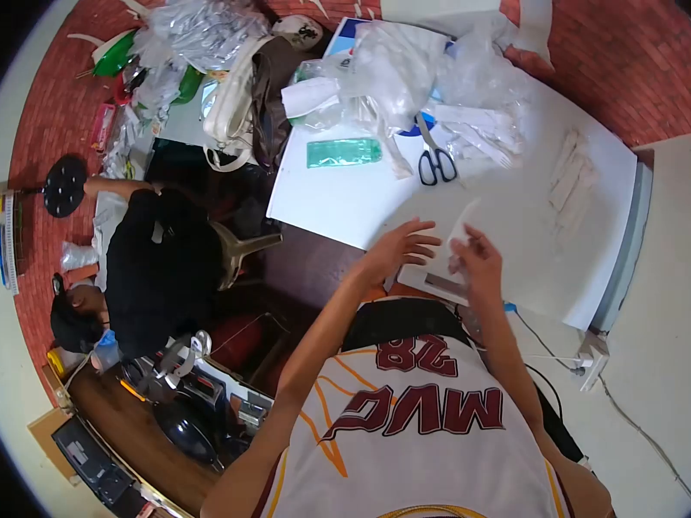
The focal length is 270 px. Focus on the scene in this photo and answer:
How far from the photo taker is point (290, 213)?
609 mm

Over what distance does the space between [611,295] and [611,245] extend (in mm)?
148

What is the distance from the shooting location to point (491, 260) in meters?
0.374

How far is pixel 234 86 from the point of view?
0.511m

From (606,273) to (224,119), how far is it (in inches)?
43.37

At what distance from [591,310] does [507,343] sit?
19.14 inches

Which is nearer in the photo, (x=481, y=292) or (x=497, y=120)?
(x=481, y=292)

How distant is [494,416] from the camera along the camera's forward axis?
0.225m

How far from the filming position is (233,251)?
1.118 metres

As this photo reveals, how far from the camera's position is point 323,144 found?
0.555 metres

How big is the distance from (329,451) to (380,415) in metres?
0.072

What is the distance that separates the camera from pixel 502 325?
0.339 metres

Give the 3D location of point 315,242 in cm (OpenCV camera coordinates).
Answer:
(-17.1, -9.4, 149.1)

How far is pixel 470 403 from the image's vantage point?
25.7 cm

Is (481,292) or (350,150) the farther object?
(350,150)

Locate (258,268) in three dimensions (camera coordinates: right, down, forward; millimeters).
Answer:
(-524, 55, 1532)

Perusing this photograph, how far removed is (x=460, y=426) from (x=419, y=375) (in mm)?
103

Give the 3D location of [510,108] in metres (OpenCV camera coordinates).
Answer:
(0.364, -0.343, 0.442)

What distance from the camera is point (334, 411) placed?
275mm

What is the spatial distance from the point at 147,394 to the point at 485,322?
1387 mm
